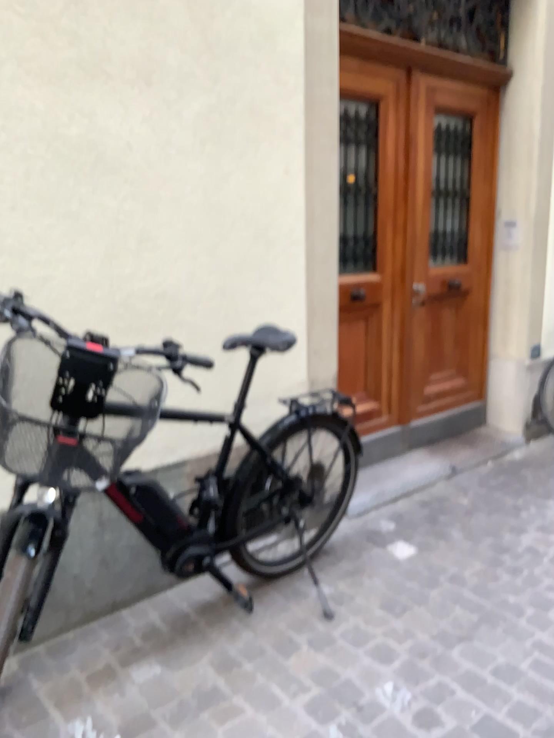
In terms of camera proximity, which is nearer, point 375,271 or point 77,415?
point 77,415

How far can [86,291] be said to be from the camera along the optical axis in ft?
6.77

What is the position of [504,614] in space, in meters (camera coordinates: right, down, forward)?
(0.82, 0.89, 2.24)

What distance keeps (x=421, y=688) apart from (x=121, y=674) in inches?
36.6

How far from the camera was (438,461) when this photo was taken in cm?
360

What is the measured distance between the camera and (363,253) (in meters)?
3.31

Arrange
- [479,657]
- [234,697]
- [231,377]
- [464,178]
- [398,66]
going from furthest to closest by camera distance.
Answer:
[464,178] > [398,66] > [231,377] > [479,657] > [234,697]

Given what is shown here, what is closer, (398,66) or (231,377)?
(231,377)

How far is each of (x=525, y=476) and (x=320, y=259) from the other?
1740 mm

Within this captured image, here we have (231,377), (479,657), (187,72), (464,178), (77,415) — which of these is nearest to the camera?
(77,415)

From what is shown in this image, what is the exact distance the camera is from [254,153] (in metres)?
2.40

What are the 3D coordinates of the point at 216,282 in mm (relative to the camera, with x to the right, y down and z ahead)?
(-236, -323, 2389)

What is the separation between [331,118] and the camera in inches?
103

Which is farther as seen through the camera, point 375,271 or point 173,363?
point 375,271

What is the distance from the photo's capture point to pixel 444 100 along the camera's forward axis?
351 cm

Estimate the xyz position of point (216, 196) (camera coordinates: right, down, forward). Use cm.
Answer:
(-23, -64, 232)

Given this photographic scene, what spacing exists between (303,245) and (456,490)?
5.09ft

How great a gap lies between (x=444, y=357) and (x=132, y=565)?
7.83 ft

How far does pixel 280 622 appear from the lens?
2203 mm

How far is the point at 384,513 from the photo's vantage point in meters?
3.01

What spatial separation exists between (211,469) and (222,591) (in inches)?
20.7

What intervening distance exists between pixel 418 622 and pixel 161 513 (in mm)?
996

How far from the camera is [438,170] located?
11.8 feet
